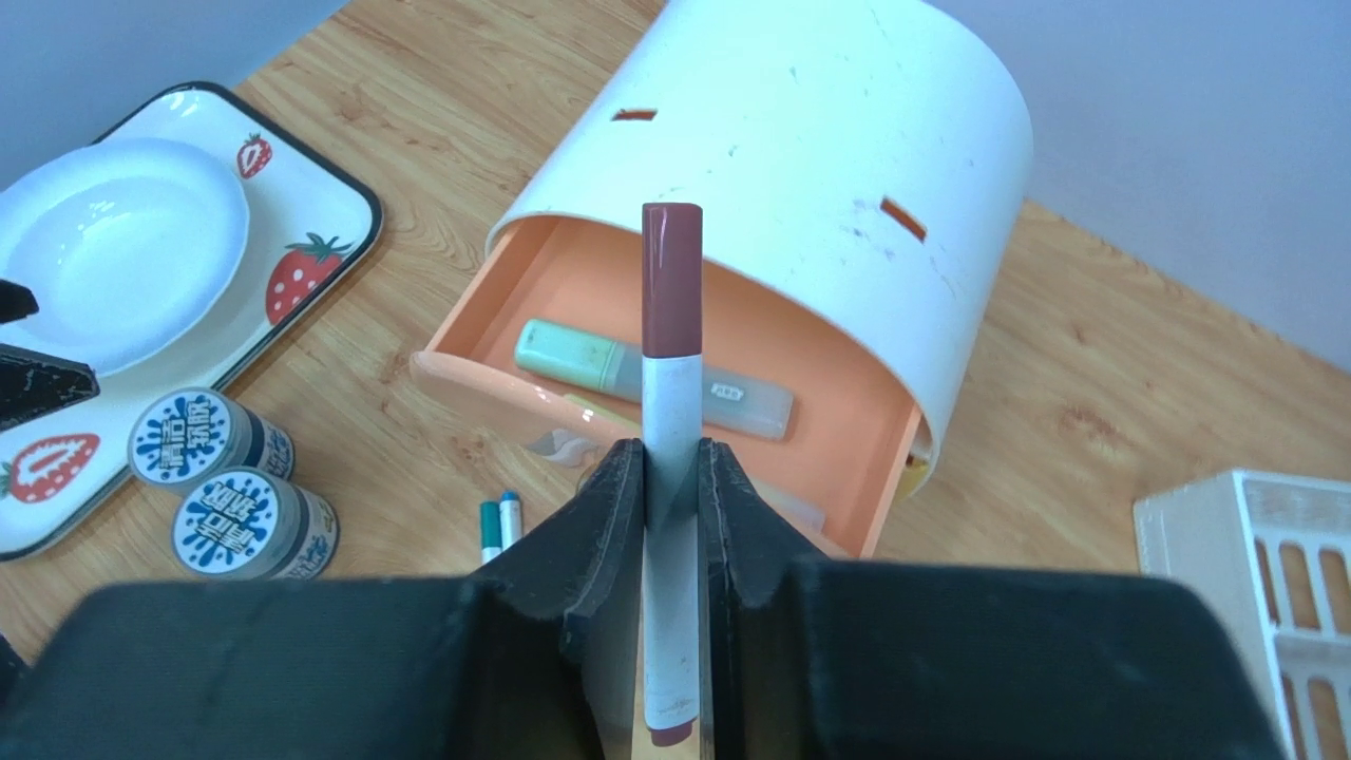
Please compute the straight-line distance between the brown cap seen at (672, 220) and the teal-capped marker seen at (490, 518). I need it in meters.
~0.351 m
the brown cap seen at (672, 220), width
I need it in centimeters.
My estimate is 1.2 cm.
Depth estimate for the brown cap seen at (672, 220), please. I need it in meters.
Maybe 0.139 m.
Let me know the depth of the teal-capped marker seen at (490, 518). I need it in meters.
Its depth is about 0.446 m.
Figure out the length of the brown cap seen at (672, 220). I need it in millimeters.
It measures roughly 31 mm.
